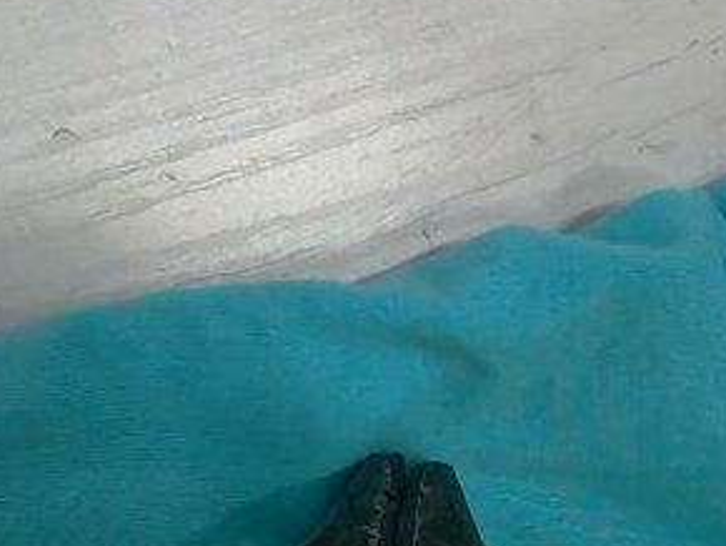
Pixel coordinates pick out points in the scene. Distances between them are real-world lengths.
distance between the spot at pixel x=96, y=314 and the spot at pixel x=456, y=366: 2.0 inches
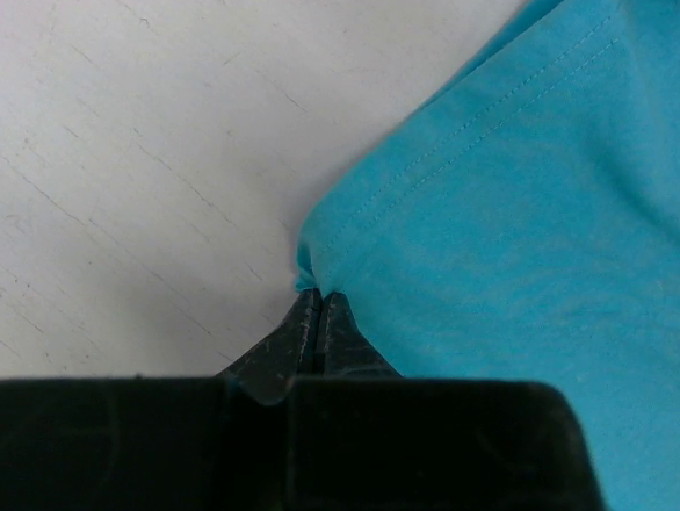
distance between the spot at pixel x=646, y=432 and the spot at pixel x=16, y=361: 8.9 inches
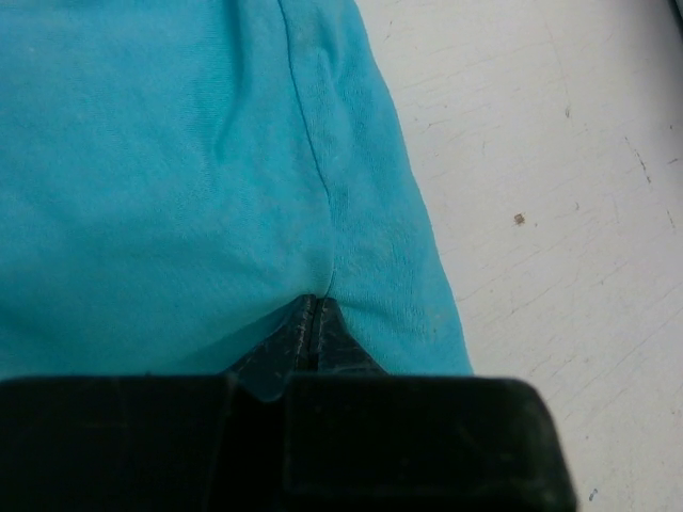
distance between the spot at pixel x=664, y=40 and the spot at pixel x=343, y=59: 9.6 inches
